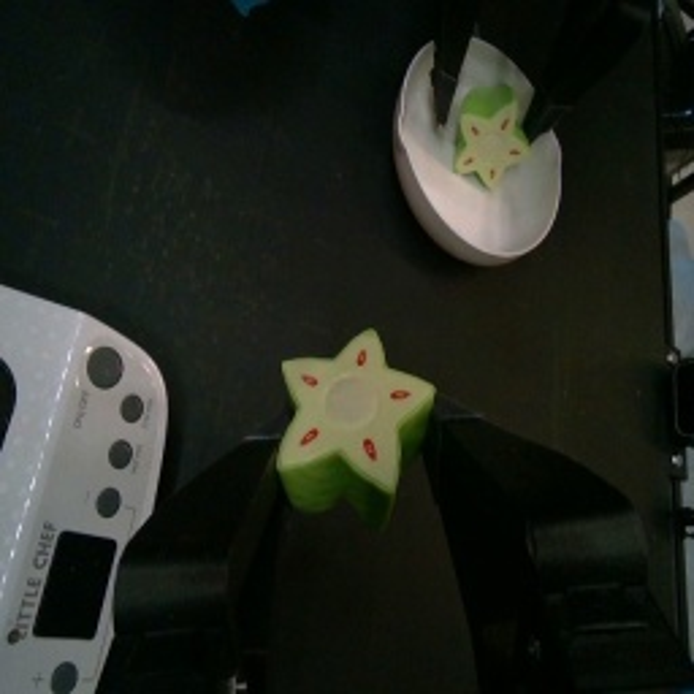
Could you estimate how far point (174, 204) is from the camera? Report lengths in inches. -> 7.5
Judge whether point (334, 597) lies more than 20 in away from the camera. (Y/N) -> N
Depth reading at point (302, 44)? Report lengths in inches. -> 8.8
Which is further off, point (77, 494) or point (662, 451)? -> point (662, 451)
